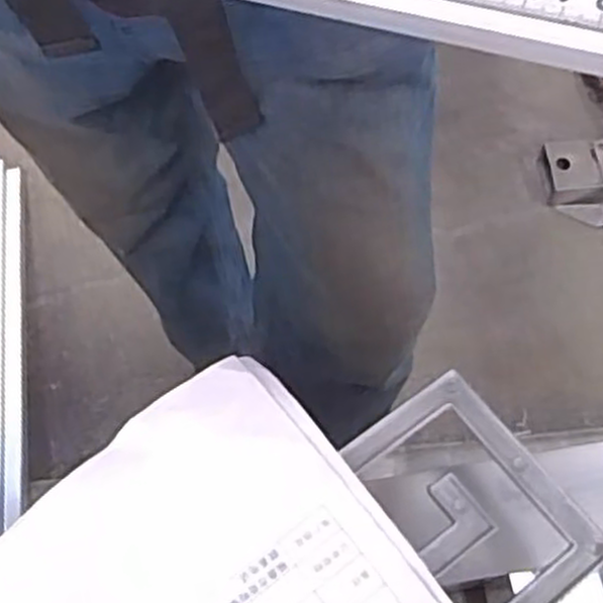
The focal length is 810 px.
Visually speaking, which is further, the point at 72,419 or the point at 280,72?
the point at 72,419

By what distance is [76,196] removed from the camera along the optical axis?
79.3 centimetres

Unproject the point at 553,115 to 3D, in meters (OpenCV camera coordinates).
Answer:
(0.416, -0.303, 1.351)

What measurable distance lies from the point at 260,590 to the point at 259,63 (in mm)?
360

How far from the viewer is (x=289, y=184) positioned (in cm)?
56.7

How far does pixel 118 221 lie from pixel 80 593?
538 mm

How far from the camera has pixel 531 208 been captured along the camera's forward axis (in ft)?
4.286

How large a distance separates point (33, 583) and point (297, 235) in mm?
333

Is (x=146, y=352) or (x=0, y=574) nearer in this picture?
(x=0, y=574)

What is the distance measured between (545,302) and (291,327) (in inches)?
26.41

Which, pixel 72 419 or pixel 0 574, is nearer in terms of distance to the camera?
pixel 0 574

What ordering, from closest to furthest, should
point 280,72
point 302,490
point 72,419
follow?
point 302,490
point 280,72
point 72,419

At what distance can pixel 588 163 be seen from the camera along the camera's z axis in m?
1.279

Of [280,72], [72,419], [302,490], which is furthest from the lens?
[72,419]

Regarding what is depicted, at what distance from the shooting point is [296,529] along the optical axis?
290 millimetres

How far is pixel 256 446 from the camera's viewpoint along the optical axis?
0.305 meters

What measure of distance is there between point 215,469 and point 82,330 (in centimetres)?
100.1

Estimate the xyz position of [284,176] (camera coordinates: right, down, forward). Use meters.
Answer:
(-0.011, -0.084, 0.565)

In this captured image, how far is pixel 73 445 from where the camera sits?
1180mm

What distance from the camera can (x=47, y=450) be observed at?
46.12 inches

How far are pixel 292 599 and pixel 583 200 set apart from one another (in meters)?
1.102

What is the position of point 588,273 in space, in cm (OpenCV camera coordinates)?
(45.0, -4.3, 125.6)

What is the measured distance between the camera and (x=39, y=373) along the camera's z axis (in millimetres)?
1224
